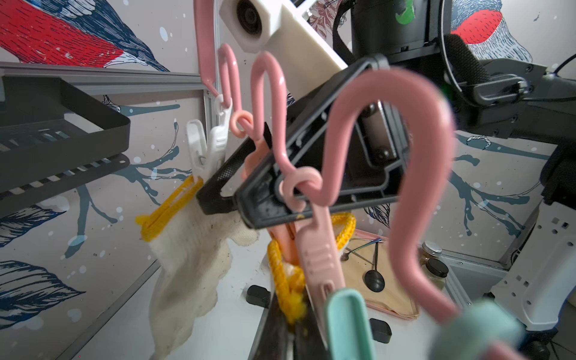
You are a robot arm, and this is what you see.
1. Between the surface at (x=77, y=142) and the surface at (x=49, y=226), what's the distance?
10 inches
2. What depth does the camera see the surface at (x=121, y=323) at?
16 inches
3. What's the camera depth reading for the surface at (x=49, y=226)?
14 inches
